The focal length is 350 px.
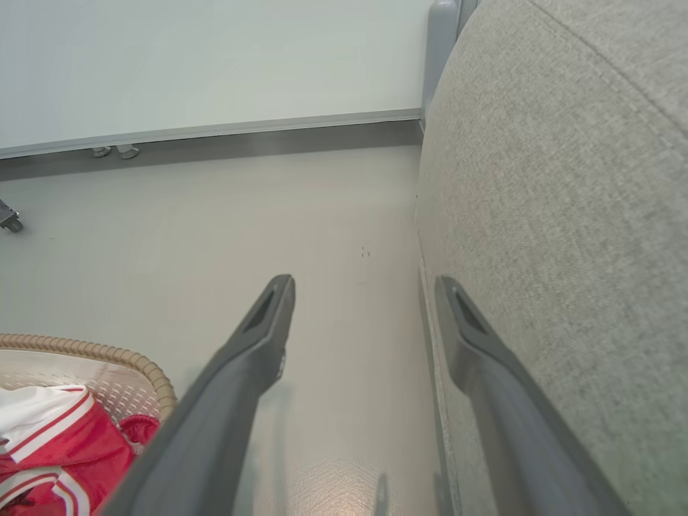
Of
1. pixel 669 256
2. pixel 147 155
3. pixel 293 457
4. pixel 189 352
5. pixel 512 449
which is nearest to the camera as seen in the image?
pixel 512 449

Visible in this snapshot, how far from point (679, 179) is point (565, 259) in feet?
0.117

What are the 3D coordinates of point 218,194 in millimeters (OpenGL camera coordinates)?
(-213, 108, -601)

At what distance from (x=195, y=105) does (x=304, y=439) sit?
53.2 cm

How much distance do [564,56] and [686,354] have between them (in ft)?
0.406

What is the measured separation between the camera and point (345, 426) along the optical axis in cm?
34.8

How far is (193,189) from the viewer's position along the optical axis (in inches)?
24.34

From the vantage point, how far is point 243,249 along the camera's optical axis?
0.514 metres

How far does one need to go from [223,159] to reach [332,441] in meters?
0.536

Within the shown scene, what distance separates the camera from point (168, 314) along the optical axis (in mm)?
456

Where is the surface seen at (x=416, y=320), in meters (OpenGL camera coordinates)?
(0.085, -0.074, -0.414)

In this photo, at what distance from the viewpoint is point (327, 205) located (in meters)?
0.557

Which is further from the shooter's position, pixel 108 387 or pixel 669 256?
pixel 108 387

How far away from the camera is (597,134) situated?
114 millimetres

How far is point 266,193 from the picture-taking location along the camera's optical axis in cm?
59.0

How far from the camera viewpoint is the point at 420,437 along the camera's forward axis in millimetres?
334

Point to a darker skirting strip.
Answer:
(216, 136)

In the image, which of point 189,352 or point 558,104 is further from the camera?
point 189,352
